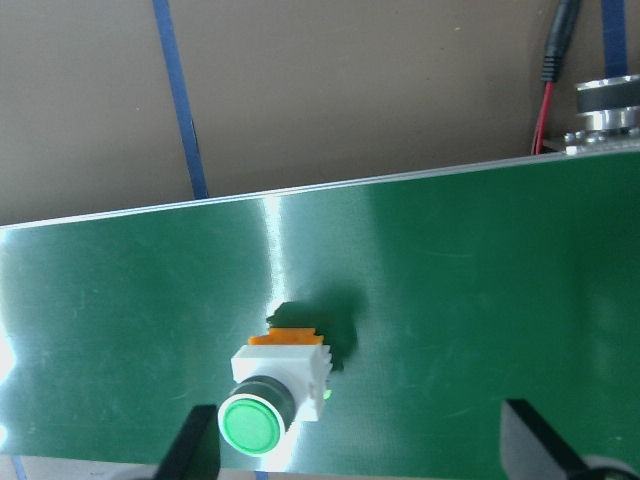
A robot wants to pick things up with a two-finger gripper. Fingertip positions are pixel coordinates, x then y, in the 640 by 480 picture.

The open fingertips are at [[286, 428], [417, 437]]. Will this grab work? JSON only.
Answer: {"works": false, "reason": "finger_hits_object"}

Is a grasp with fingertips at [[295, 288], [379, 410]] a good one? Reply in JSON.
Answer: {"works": false, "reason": "misses"}

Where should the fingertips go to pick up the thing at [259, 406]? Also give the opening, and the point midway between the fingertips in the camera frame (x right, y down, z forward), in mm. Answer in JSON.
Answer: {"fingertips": [[220, 382], [343, 379]], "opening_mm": 62, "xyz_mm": [-21, 66, 216]}

